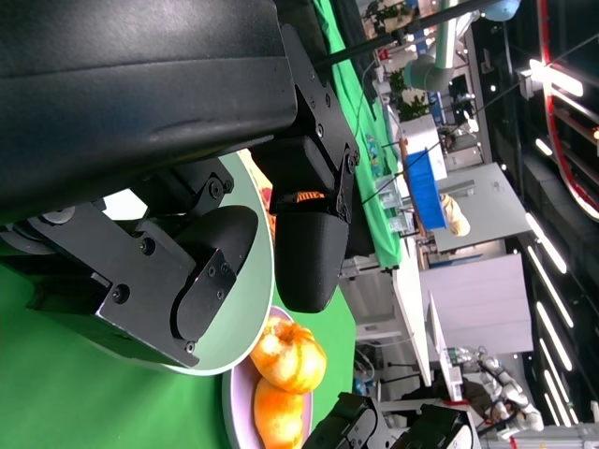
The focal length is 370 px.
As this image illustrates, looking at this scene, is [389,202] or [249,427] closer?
[249,427]

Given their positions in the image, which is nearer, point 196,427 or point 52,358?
point 52,358

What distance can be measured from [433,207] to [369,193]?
0.743 ft

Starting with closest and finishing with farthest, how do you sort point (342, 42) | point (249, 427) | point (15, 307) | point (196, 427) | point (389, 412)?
point (15, 307) < point (196, 427) < point (249, 427) < point (342, 42) < point (389, 412)

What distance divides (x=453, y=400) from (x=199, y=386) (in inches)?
107.99

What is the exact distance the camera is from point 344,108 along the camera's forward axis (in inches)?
36.04

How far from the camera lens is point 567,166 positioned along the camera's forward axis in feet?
12.728

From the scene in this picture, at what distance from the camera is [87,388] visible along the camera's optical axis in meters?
0.259

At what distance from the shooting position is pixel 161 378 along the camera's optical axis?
32.0cm

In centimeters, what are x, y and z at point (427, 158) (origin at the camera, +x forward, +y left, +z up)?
(104.7, -34.5, 19.1)

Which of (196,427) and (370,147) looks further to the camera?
(370,147)

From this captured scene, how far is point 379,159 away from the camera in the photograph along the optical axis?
1102 millimetres

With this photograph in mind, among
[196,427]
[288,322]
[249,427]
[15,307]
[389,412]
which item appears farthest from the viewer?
[389,412]

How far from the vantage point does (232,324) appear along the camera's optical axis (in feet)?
1.110

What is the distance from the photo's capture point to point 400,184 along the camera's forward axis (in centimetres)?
112.3

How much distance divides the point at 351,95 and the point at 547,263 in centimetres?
450.0

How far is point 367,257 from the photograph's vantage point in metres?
1.179

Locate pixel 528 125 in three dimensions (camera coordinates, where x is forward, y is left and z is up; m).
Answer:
(4.387, -2.682, 1.205)

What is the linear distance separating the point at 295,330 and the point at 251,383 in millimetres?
89

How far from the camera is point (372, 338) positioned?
4.884ft

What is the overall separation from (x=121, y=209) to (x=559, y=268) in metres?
5.149

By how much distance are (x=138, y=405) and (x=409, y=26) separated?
2.751 feet

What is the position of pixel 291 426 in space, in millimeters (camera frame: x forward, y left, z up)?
(429, 17, -236)
